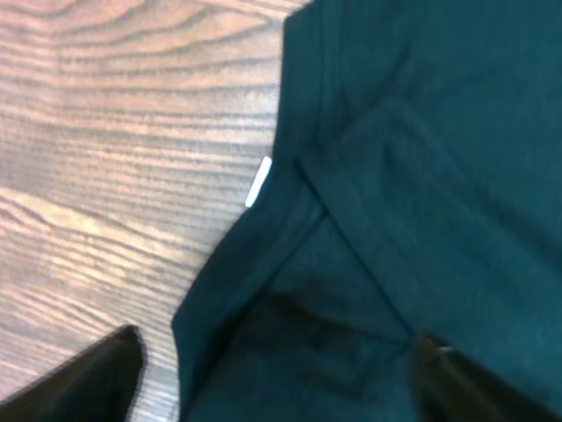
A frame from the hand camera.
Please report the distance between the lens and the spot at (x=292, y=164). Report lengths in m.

About 0.196m

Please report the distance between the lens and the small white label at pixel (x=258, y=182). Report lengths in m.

About 0.198m

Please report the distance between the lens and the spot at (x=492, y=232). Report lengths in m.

About 0.187m

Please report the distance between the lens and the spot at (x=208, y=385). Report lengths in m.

About 0.203m

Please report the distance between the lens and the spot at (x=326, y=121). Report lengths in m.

About 0.193m

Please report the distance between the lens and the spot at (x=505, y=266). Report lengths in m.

About 0.187m

